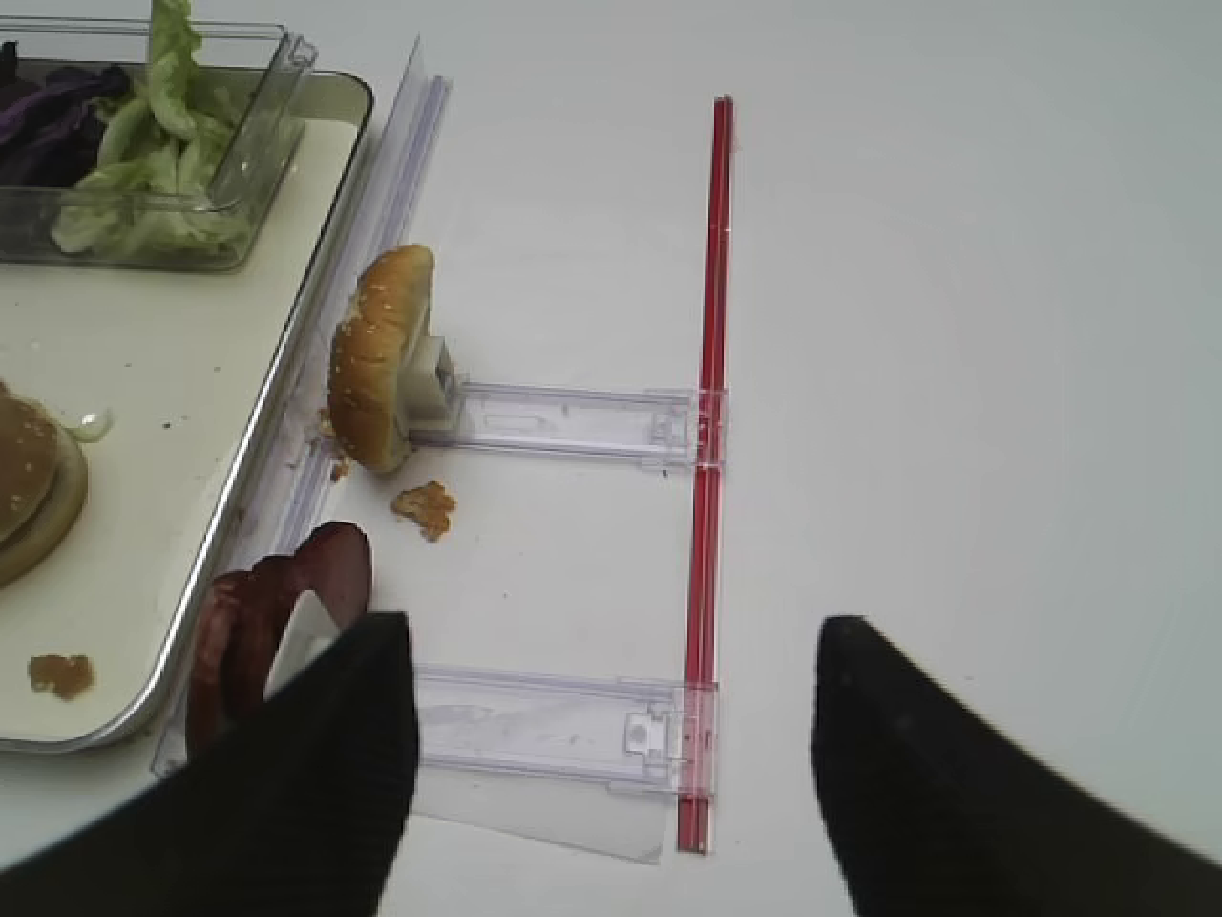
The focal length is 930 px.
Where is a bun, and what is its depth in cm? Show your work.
Position in the image: (384, 323)
Edges: (360, 464), (392, 250)
Apparent size = sqrt((392 - 360)**2 + (464 - 250)**2) = 216 px
Real size ~ 8.2 cm
Depth = focal length * real size / apparent size = 930 * 8.2 / 216 = 35.3 cm
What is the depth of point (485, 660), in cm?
34.3
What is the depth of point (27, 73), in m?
0.504
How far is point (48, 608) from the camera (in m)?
0.354
